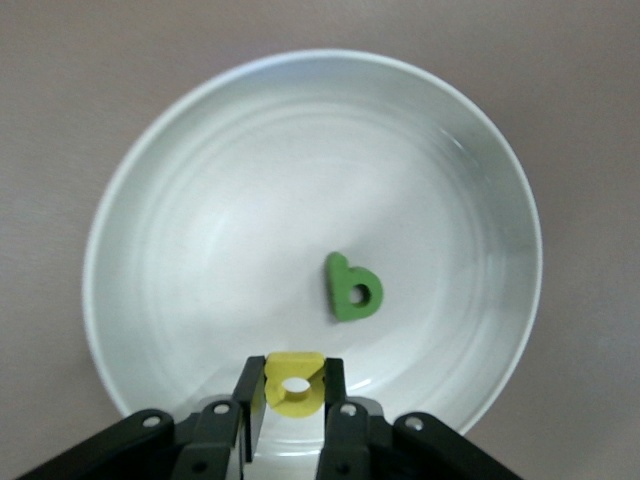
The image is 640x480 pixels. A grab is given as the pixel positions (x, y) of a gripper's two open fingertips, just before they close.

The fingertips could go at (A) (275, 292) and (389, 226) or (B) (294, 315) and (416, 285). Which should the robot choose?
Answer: B

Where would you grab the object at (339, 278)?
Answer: [[298, 326], [406, 258]]

